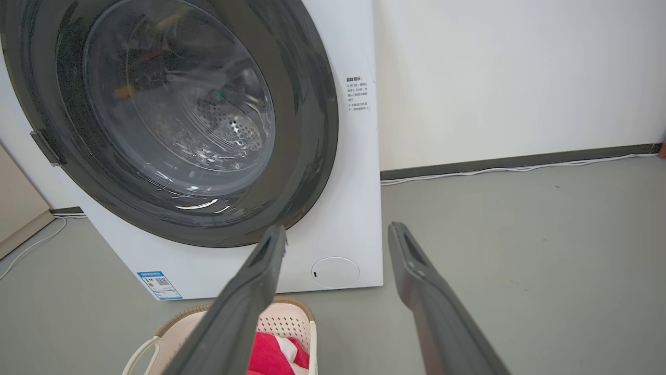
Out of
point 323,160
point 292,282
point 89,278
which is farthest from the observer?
point 89,278

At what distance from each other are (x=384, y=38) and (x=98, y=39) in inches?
25.66

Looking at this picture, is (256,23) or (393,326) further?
(393,326)

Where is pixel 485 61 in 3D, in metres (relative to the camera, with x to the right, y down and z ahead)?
(0.457, -0.379, 0.735)

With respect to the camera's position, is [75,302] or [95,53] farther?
[75,302]

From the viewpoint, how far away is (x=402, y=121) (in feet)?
2.82

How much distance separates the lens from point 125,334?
0.61m

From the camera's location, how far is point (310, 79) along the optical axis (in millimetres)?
312

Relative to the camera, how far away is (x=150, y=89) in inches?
15.37

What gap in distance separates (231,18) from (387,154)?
726 millimetres

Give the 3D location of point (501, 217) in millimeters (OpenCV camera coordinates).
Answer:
(487, 83, 717)

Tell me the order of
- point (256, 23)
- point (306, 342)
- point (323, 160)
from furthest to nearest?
point (306, 342)
point (323, 160)
point (256, 23)

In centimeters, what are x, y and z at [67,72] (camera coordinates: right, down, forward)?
(-37.8, -16.6, 33.8)

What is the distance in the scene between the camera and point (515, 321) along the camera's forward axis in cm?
48.5

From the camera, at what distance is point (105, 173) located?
41.9 cm

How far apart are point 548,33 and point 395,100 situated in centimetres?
45.6

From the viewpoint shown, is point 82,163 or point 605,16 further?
point 605,16

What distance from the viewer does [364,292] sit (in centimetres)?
59.2

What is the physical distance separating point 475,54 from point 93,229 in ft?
5.13

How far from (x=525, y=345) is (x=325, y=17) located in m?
0.63

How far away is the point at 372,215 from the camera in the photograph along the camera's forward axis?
473 mm

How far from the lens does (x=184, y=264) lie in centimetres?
56.2

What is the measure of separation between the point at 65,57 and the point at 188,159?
0.696ft
